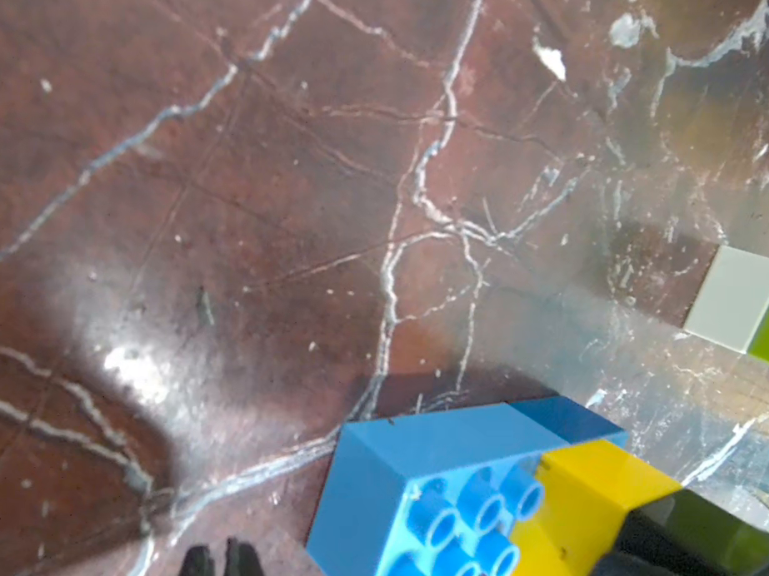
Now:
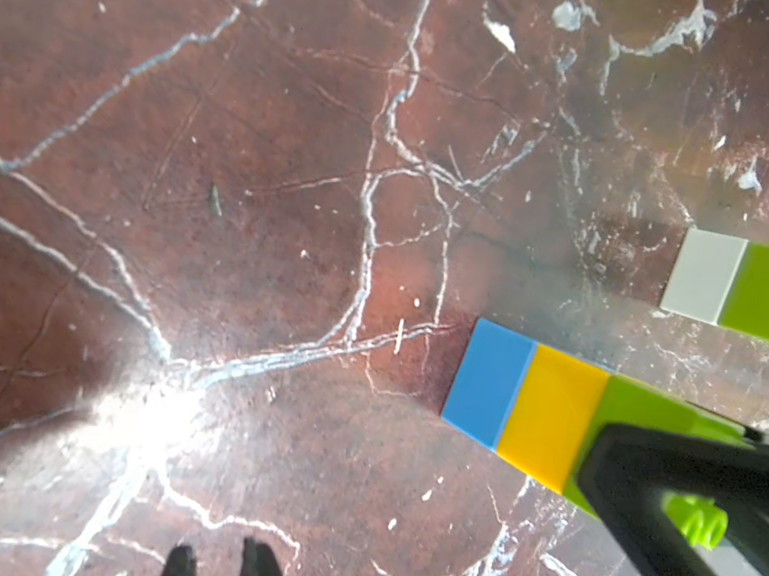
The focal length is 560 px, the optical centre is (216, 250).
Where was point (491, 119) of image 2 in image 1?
[533, 160]
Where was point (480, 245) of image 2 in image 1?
[509, 300]
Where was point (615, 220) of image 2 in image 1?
[650, 249]
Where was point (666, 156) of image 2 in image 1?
[708, 174]
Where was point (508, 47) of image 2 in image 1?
[558, 74]
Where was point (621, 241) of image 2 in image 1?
[654, 270]
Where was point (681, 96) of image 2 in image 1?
[731, 106]
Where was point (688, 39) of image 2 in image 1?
[747, 42]
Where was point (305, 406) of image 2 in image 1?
[311, 504]
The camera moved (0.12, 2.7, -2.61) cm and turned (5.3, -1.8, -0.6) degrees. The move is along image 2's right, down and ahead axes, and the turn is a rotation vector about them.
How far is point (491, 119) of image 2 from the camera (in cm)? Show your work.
In image 1: (533, 160)
Lens distortion: small
With the camera's turn undone = (533, 160) rotated by (-5.3, 1.8, 0.6) degrees = (554, 215)
Parallax in y = 215 − 119 = 96 px
Pixels from centre = 215 − 250 = -35 px
Depth = (focal length × move down − pixels from centre × move ahead) ÷ parallax = (560 × 2.7 − (-35) × (-2.61)) ÷ 96 = (1512 − 91.35) ÷ 96 = 1420.65 ÷ 96 = 14.8 cm
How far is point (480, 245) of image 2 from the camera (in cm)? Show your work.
In image 1: (509, 300)
Lens distortion: small
With the camera's turn undone = (509, 300) rotated by (-5.3, 1.8, 0.6) degrees = (535, 357)
Parallax in y = 357 − 245 = 112 px
Pixels from centre = 357 − 250 = 107 px
Depth = (focal length × move down − pixels from centre × move ahead) ÷ parallax = (560 × 2.7 − 107 × (-2.61)) ÷ 112 = (1512 − (-279.27)) ÷ 112 = 1791.27 ÷ 112 = 16.0 cm
